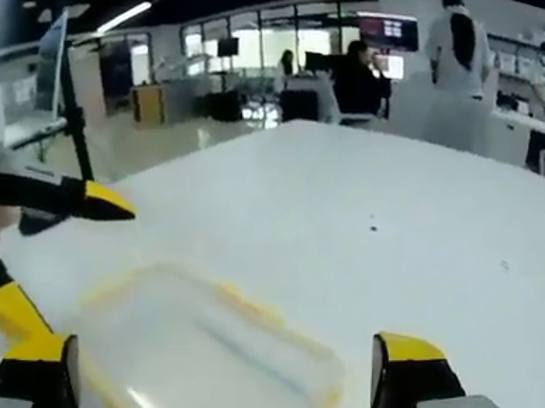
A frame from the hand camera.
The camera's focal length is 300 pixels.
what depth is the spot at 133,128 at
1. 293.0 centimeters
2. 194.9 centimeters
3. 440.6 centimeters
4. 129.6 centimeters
3
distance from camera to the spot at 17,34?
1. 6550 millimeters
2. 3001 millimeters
2
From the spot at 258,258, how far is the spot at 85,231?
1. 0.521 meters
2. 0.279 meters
2
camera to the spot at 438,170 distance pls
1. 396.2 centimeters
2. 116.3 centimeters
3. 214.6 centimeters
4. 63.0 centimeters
4
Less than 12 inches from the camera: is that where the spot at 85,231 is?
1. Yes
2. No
2
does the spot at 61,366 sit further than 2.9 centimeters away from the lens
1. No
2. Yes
2
